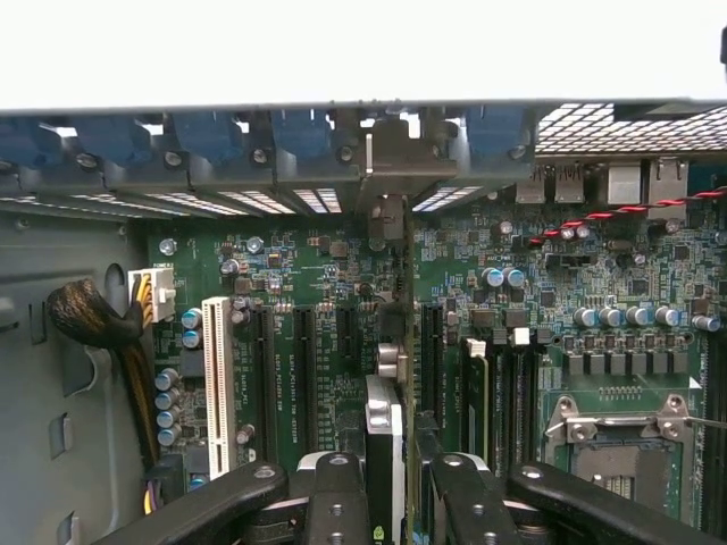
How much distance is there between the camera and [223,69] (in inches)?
2.52

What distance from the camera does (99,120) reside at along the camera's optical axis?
0.288 feet

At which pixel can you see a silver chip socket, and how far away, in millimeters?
(618, 436), 222 millimeters

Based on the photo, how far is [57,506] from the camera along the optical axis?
158mm

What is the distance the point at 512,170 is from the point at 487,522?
7.7cm

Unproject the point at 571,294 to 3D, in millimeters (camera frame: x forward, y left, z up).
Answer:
(219, -103, -8)

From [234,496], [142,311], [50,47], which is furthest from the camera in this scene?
[142,311]

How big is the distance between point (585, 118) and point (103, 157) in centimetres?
12.9

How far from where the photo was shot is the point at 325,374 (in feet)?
0.721

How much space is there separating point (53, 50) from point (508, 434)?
22.5 cm

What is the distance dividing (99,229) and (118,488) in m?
0.115

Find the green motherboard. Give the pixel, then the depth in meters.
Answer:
(329, 329), 0.218 meters

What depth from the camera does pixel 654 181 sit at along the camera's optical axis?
0.187m

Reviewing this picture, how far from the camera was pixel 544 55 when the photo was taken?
65 millimetres

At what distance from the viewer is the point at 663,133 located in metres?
0.151

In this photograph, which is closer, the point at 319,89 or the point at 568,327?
the point at 319,89

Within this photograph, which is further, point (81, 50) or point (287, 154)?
point (287, 154)

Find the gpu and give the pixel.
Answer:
(385, 427)

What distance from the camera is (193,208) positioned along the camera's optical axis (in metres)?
0.166

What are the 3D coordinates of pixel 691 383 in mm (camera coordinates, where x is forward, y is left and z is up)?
(223, -166, -53)
